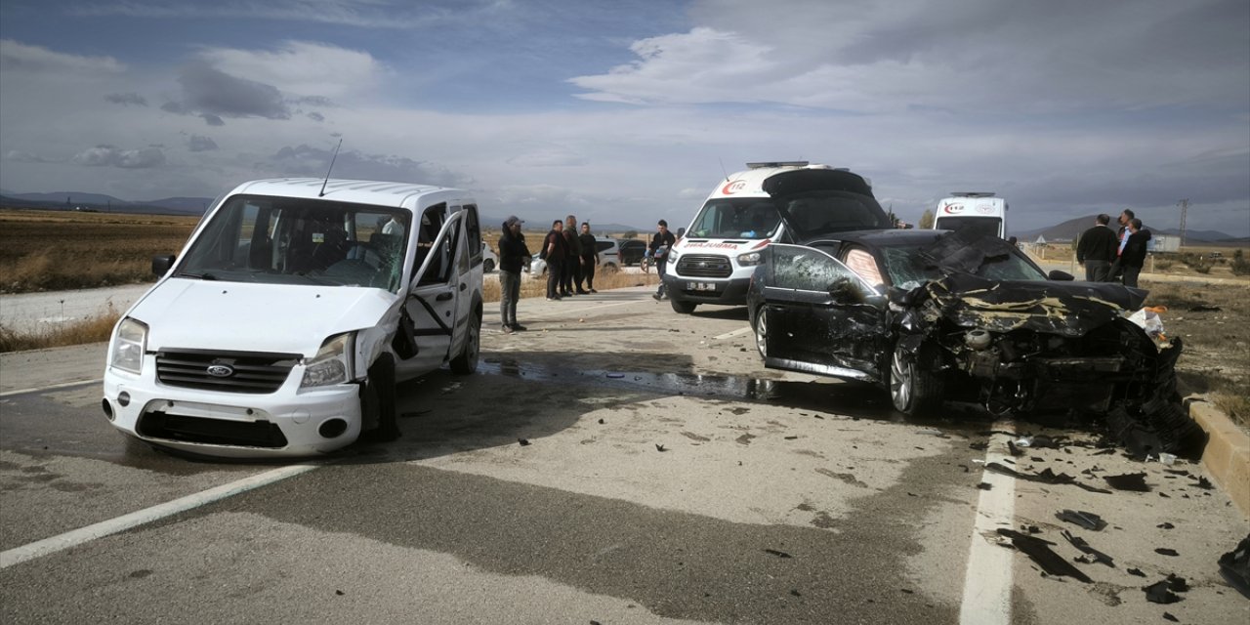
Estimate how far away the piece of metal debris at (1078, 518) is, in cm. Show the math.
Edge pixels: (1057, 511), (1104, 528)
Actual size ≈ 27.6 cm
Size in the image = √((1104 - 1057)² + (528 - 511)²) = 50 px
Focal length ≈ 930 px
Depth = focal length · actual size / size in the image = 930 · 27.6 / 50 = 513.4 cm
